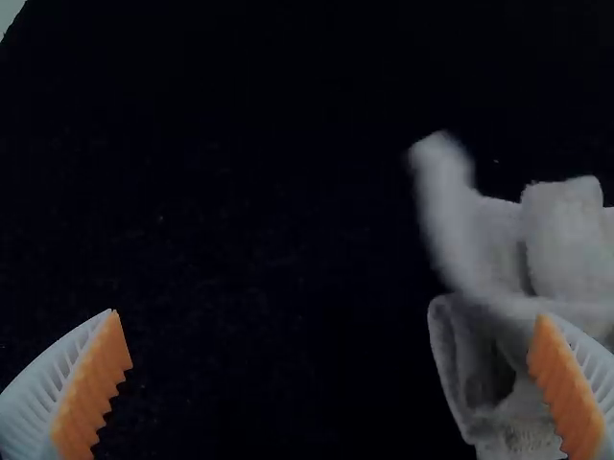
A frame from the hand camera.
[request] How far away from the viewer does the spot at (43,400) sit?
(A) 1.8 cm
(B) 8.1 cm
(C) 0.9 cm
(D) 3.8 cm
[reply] B
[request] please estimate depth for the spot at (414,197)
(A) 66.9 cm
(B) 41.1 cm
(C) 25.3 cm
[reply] C
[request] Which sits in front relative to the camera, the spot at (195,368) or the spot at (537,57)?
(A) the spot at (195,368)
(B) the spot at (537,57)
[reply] A
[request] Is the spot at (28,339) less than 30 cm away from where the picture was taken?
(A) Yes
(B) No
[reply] A
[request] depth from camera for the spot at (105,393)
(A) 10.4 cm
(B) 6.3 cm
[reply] A
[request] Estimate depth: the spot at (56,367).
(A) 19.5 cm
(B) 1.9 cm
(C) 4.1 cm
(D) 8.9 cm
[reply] D
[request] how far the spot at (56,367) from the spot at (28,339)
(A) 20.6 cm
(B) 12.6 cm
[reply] B
